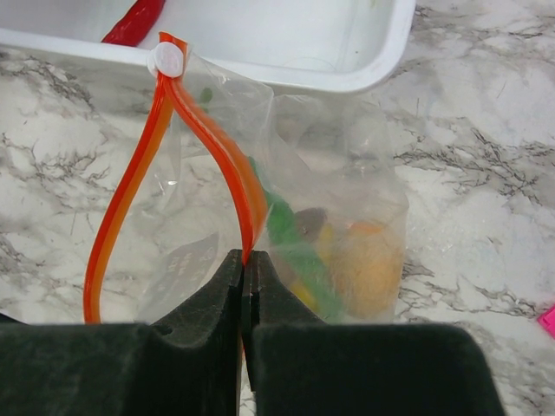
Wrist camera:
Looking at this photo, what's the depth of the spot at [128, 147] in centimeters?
It's about 45.2 centimetres away.

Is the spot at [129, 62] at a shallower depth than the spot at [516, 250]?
yes

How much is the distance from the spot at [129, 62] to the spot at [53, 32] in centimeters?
Looks like 23.0 centimetres.

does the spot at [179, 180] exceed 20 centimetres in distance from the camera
yes

